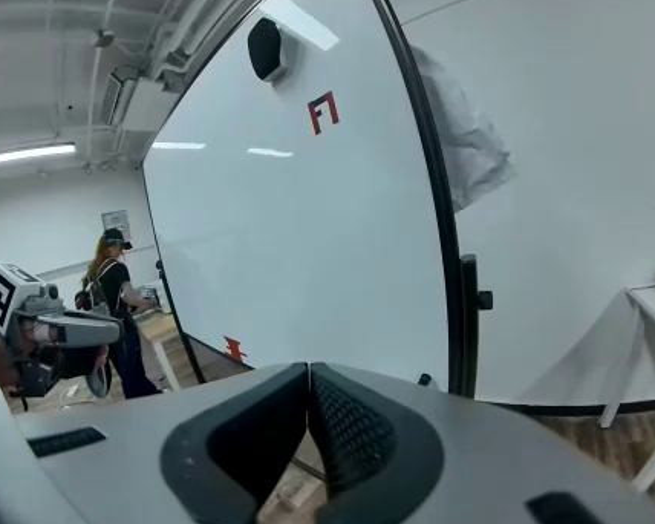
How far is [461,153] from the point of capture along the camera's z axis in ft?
0.86

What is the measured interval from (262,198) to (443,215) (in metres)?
0.34

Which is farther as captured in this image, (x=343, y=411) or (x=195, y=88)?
(x=195, y=88)

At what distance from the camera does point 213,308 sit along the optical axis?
0.72m

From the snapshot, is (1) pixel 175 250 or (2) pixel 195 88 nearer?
(2) pixel 195 88

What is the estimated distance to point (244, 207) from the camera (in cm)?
49.3

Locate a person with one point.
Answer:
(110, 290)

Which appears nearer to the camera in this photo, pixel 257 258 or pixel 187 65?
pixel 257 258

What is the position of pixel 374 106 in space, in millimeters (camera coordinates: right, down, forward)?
(68, -214, 282)

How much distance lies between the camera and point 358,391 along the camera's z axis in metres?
0.07

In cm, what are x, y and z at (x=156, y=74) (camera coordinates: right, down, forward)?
(-165.9, -187.0, 153.7)

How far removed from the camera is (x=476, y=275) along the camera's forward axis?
25.9 cm

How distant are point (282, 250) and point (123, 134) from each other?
4.37 m

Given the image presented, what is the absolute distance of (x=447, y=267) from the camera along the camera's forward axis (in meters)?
0.28

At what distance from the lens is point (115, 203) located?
325.6cm

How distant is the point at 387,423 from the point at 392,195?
293 millimetres

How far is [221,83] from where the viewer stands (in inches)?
17.26

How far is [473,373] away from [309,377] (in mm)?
310
